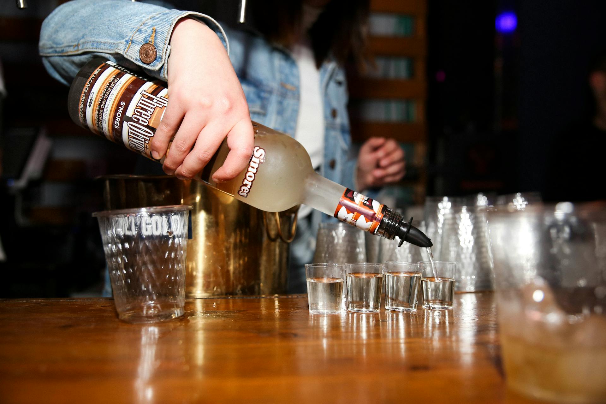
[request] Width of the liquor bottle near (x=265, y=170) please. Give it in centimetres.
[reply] ~6.8 cm
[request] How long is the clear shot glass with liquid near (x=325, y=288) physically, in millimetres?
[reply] ~46 mm
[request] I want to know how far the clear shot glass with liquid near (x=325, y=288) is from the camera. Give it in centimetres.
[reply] ~63.5 cm
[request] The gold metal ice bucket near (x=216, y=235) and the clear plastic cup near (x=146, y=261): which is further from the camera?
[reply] the gold metal ice bucket
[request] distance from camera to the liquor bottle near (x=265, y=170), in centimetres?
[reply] ~64.6 cm
